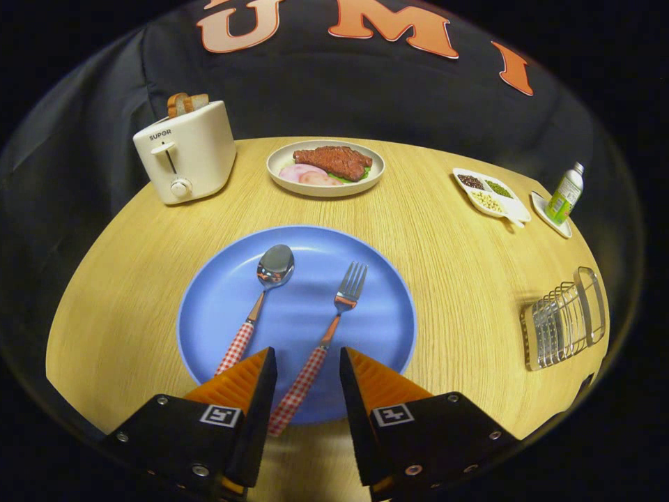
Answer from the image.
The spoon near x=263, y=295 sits 8 in from the camera.
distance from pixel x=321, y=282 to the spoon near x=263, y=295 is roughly 2 in
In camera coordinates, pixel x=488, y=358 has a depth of 7 in.
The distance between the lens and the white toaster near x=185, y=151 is 9 in.
